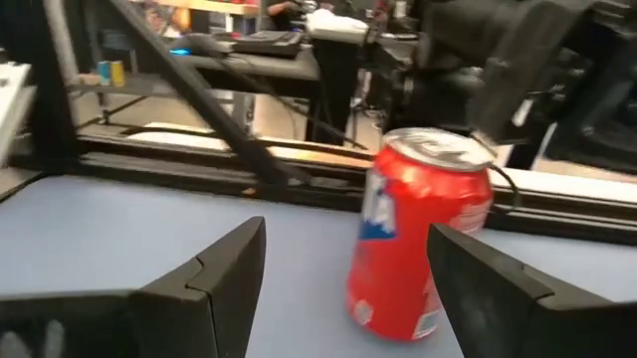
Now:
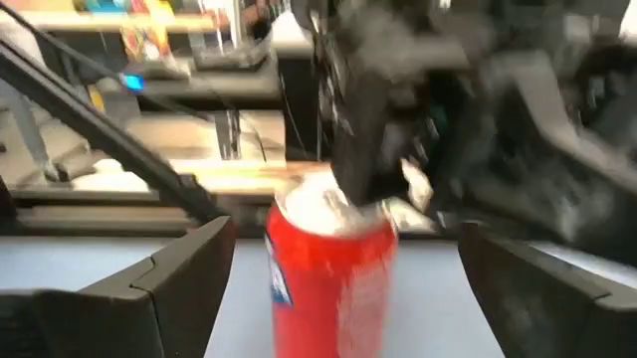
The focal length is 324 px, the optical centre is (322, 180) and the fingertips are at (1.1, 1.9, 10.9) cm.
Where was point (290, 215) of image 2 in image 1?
[407, 152]
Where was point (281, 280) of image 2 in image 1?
[386, 214]
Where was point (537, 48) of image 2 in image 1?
out of view
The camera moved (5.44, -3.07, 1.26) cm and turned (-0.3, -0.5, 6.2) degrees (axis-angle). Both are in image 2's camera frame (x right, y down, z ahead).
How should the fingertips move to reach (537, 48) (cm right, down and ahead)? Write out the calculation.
Match in image 1: out of view, so can't triangulate
Depth by eye ≈ 9.5 cm
Right of the camera = (x - centre x) · depth / focal length = (537 - 322) · 9.5 / 324 = 6.3 cm
Down from the camera = (y - centre y) · depth / focal length = (48 - 180) · 9.5 / 324 = -3.9 cm
Offset = (right, down, depth) - fingertips = (6.3, -3.9, 9.5) - (1.1, 1.9, 10.9) = (5.2, -5.8, -1.4) cm
Between the fingers? no
